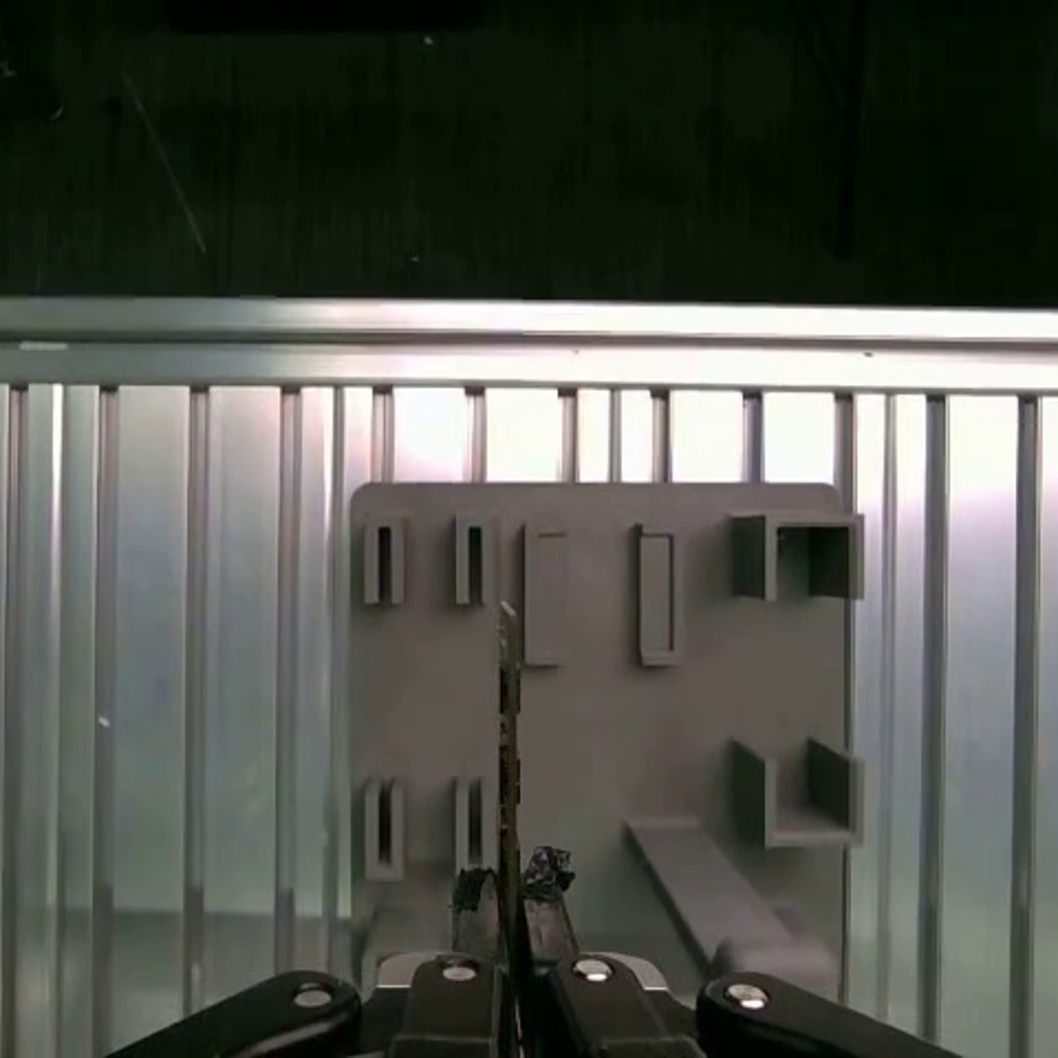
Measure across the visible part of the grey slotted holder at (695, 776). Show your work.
Actual size ≈ 20.6 cm
Edge pixels: (351, 739), (843, 739)
Size in pixels = 843 − 351 = 492 px
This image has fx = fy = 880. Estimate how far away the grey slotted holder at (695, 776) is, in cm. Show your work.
Depth = focal length × actual size ÷ size in pixels = 880 × 20.6 ÷ 492 = 36.8 cm
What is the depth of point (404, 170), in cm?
115.7
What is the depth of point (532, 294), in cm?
115.4
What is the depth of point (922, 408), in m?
0.37
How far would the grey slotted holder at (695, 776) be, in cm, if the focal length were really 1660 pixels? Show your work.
Depth = focal length × actual size ÷ size in pixels = 1660 × 20.6 ÷ 492 = 69.5 cm
